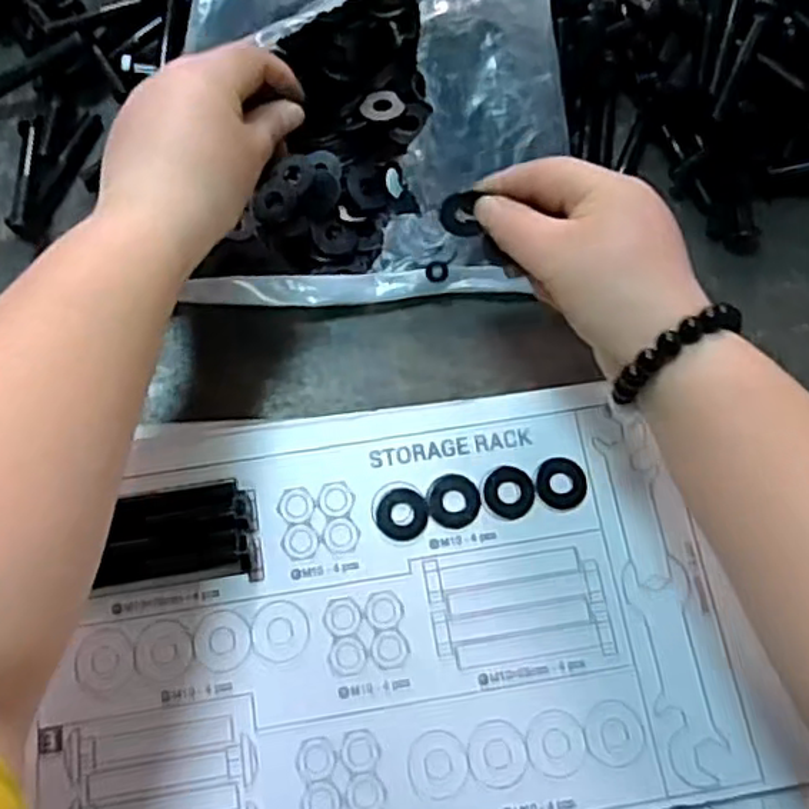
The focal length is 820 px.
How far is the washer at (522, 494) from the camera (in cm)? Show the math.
Edges: (509, 466), (509, 520)
True span ≈ 2.5 cm
Span in pixels = 520 − 466 = 54 px
Depth = focal length × true span / span in pixels = 820 × 2.5 / 54 = 38.0 cm
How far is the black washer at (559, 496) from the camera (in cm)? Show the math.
Edges: (561, 457), (561, 510)
True span ≈ 2.5 cm
Span in pixels = 510 − 457 = 53 px
Depth = focal length × true span / span in pixels = 820 × 2.5 / 53 = 38.7 cm
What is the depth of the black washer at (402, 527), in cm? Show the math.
Edges: (401, 487), (401, 542)
True span ≈ 2.5 cm
Span in pixels = 542 − 487 = 55 px
Depth = focal length × true span / span in pixels = 820 × 2.5 / 55 = 37.3 cm
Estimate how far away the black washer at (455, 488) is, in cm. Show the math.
Edges: (454, 474), (454, 529)
True span ≈ 2.6 cm
Span in pixels = 529 − 474 = 55 px
Depth = focal length × true span / span in pixels = 820 × 2.6 / 55 = 38.8 cm
